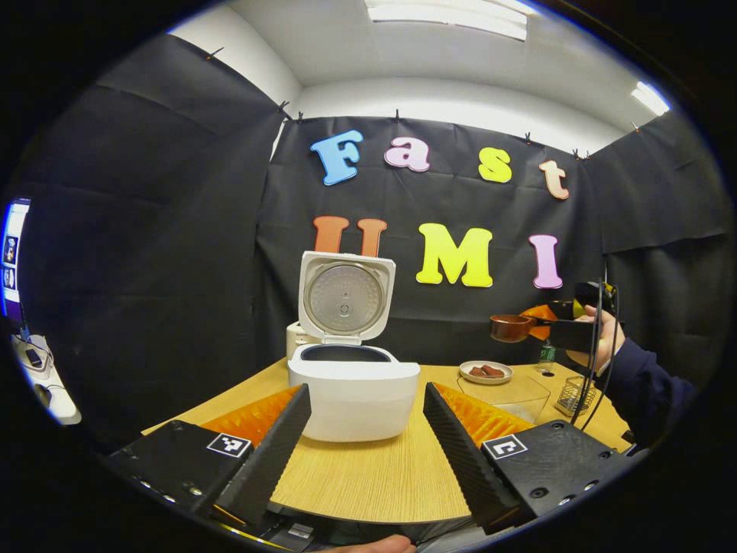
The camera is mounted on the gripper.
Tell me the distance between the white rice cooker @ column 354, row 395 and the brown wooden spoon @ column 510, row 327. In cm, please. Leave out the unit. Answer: 28.0
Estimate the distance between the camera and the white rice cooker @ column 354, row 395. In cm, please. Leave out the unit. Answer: 32.0
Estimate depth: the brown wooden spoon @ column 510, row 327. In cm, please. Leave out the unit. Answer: 34.9
